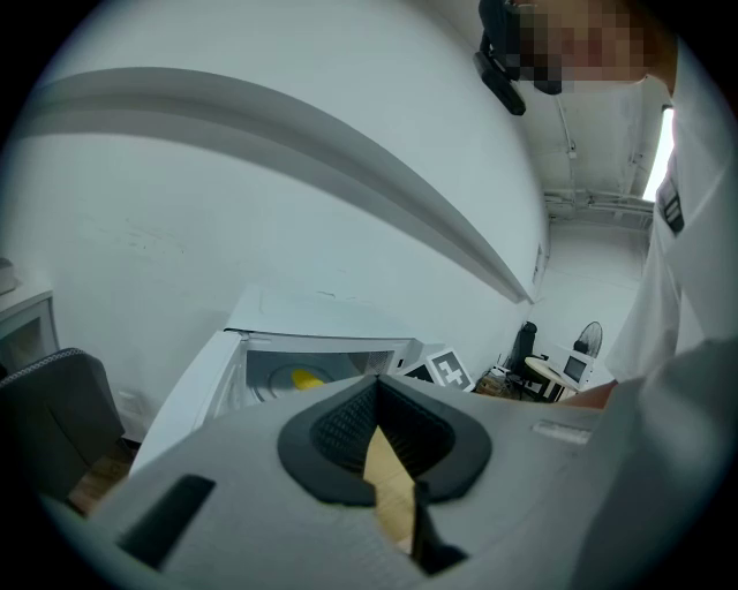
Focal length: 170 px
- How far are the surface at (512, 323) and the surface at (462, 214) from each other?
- The direct distance between the surface at (512, 323) and the surface at (462, 214) works out to 224.7cm.
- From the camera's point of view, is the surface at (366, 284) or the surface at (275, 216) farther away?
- In terms of distance to the camera, between the surface at (275, 216) and the surface at (366, 284) the larger belongs to the surface at (366, 284).
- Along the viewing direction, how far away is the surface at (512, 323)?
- Along the camera's viewing axis, the surface at (512, 323) is 206.9cm out.
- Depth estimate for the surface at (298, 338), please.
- The surface at (298, 338) is at a depth of 23.9cm.
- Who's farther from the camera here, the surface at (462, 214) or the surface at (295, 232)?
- Of the surface at (462, 214) and the surface at (295, 232), the more remote from the camera is the surface at (462, 214).
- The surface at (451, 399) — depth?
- Looking through the camera, the surface at (451, 399) is about 7.4cm away.
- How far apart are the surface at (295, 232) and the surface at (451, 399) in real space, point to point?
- The surface at (295, 232) and the surface at (451, 399) sit about 58.9cm from each other.
